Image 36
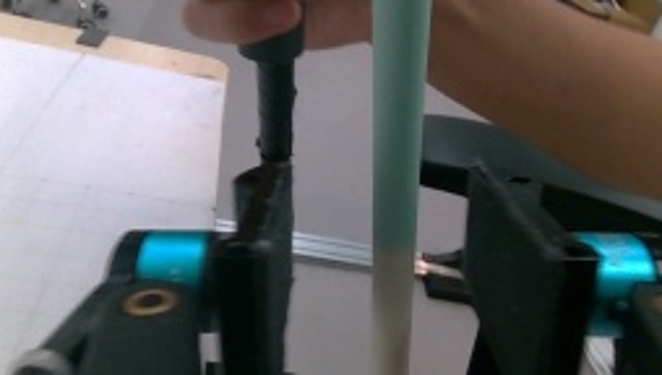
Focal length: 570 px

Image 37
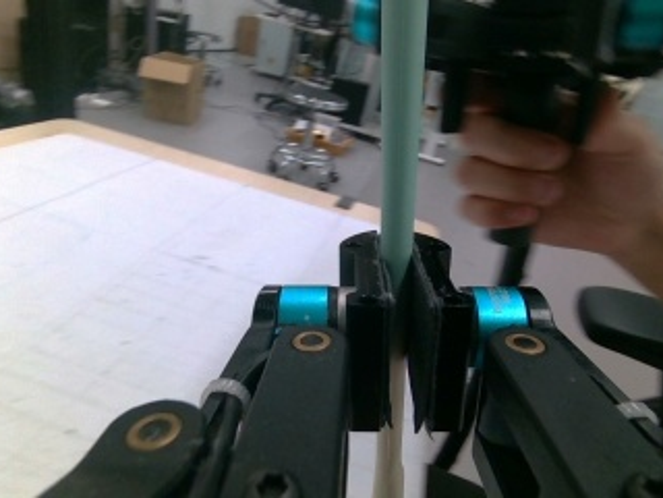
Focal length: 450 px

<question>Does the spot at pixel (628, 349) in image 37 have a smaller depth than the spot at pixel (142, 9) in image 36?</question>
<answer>Yes.</answer>
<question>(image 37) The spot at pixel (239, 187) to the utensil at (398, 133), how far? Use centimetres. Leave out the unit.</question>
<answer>49.1</answer>
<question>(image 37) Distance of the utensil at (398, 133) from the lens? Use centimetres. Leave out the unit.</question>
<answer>8.2</answer>
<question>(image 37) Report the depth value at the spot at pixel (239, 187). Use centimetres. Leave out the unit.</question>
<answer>55.4</answer>
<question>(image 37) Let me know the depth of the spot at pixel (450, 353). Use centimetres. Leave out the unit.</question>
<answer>7.8</answer>
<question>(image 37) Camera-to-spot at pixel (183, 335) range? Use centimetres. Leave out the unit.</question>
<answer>31.0</answer>
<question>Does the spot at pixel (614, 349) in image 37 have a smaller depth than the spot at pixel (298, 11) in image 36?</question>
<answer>No.</answer>
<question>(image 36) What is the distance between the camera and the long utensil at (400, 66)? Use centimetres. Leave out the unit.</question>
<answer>7.0</answer>
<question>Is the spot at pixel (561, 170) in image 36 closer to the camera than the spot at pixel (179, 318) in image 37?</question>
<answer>No.</answer>
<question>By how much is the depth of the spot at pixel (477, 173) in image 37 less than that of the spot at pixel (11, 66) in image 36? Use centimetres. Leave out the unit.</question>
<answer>21.3</answer>
